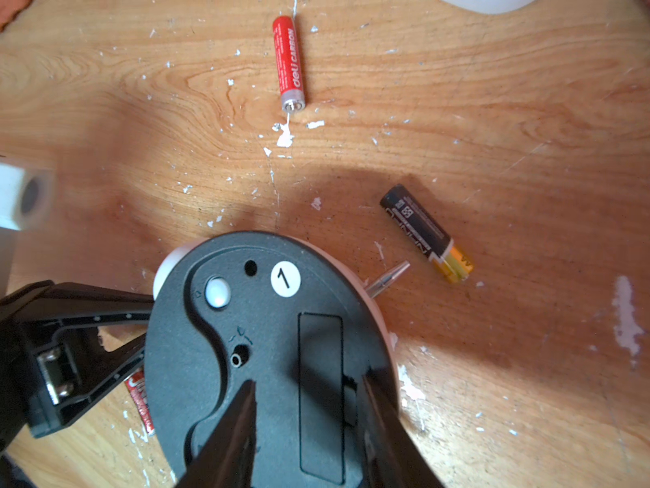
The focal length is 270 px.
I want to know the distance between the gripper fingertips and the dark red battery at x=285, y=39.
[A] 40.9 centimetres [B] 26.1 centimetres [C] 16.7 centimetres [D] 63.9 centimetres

[C]

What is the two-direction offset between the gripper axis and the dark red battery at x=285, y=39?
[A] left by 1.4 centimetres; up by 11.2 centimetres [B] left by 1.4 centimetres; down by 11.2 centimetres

[A]

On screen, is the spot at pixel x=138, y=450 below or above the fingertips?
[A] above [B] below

[B]

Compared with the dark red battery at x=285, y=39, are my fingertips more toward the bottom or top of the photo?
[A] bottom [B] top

[A]

